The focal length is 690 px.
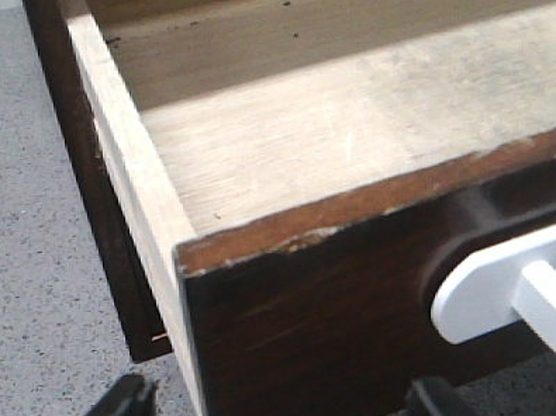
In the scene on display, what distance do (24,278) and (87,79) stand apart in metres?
0.216

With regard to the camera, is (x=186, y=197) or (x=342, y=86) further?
(x=342, y=86)

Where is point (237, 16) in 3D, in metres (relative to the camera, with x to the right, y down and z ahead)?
(-0.020, -0.096, 0.350)

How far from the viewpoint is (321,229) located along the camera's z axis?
13.2 cm

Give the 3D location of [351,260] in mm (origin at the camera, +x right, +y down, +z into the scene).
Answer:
(15, 11, 139)

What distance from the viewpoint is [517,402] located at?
1.021ft

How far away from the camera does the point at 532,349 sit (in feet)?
0.633

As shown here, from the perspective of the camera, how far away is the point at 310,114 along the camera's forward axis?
29.9 centimetres

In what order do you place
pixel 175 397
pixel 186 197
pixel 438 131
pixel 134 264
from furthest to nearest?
1. pixel 175 397
2. pixel 134 264
3. pixel 438 131
4. pixel 186 197

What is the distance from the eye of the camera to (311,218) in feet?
0.438

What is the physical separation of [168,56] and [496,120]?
0.151 m

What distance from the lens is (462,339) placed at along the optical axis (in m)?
0.165

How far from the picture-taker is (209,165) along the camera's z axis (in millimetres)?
279

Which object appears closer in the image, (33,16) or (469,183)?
(469,183)

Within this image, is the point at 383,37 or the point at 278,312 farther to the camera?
the point at 383,37

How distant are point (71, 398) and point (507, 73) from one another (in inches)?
10.00

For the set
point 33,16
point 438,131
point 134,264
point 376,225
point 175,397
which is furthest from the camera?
point 175,397

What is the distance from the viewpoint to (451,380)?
0.605ft

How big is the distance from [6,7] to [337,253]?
68.5 cm

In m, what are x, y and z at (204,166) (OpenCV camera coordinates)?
(-0.029, -0.017, 0.278)

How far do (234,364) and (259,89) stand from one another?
188 millimetres

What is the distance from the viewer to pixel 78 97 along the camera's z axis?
0.256 m

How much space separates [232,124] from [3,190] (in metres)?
0.243
